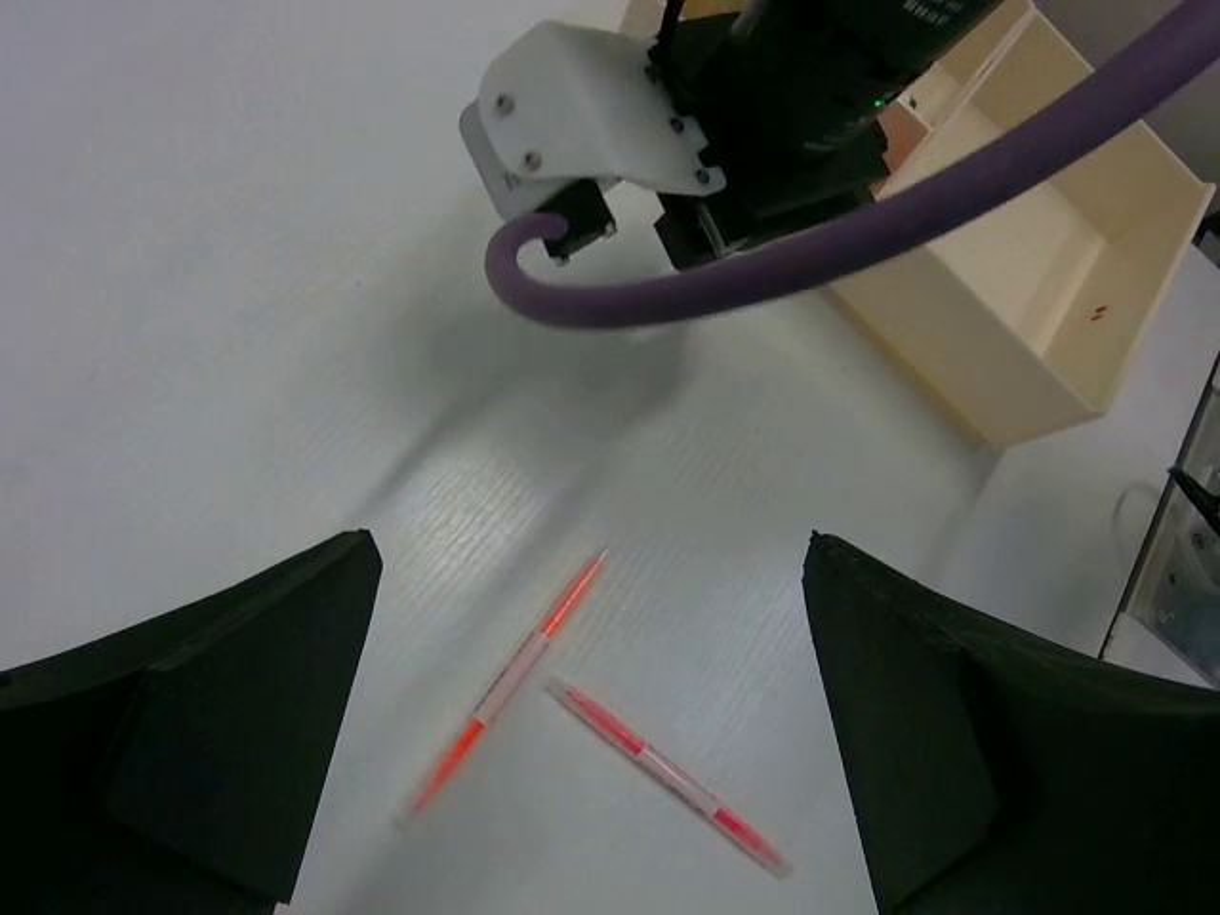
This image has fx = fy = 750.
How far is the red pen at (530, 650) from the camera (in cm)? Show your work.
Real span ≈ 14.6 cm
Edges: (412, 812), (603, 551)
Apparent span = √((603 − 412)² + (812 − 551)²) = 323 px
Distance from the camera = focal length × real span / apparent span = 750 × 14.6 / 323 = 33.9 cm
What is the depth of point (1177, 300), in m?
0.562
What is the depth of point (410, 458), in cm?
36.0
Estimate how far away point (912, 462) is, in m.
0.449
